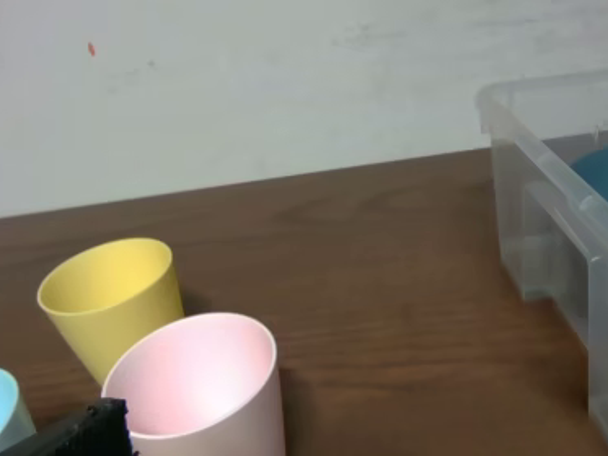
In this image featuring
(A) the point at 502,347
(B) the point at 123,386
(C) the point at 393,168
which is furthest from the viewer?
(C) the point at 393,168

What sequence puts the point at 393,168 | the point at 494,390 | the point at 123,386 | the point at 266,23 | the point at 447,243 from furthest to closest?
the point at 393,168
the point at 266,23
the point at 447,243
the point at 494,390
the point at 123,386

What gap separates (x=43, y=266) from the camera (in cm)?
54.8

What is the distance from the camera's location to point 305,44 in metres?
0.561

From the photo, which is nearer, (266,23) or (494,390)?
(494,390)

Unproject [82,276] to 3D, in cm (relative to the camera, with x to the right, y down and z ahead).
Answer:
(-13.8, 3.0, 35.2)

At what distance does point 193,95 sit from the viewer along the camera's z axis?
0.593m

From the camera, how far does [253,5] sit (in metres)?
0.544

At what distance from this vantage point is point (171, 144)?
2.039 feet

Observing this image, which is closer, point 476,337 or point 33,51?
point 476,337

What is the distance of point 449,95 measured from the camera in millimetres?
582

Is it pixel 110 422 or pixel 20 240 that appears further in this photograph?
pixel 20 240

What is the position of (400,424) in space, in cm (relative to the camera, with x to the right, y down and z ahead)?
(5.6, 11.3, 29.9)

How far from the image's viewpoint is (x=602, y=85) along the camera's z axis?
13.85 inches

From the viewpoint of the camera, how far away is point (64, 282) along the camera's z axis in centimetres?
34.4

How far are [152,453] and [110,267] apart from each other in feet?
0.542

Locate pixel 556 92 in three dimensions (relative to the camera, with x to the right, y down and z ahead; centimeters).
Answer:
(17.8, -9.6, 35.5)

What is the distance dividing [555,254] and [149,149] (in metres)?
0.458

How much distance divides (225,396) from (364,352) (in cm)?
10.5

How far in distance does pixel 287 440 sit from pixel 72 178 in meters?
0.461

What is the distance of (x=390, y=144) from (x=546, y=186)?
0.365 meters

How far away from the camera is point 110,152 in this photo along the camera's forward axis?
0.628 metres

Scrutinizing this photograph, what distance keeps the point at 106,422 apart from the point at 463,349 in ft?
0.939
